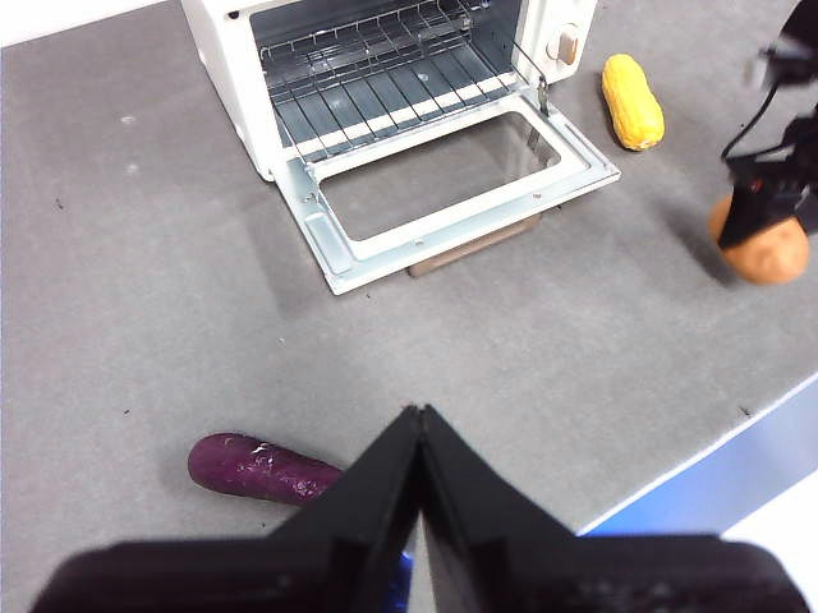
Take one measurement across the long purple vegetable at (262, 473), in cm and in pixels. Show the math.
Physical size ≈ 3.8 cm
Endpoints: (257, 498), (269, 443)
Size in pixels = √((269 − 257)² + (498 − 443)²) = 56 px
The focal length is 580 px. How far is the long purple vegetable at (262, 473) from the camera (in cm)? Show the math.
Distance = focal length × physical size ÷ size in pixels = 580 × 3.8 ÷ 56 = 39.4 cm
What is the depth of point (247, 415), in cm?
46.9
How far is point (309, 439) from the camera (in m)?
0.459
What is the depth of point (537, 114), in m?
0.596
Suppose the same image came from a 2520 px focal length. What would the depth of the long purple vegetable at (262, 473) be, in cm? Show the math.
Distance = focal length × physical size ÷ size in pixels = 2520 × 3.8 ÷ 56 = 171.0 cm
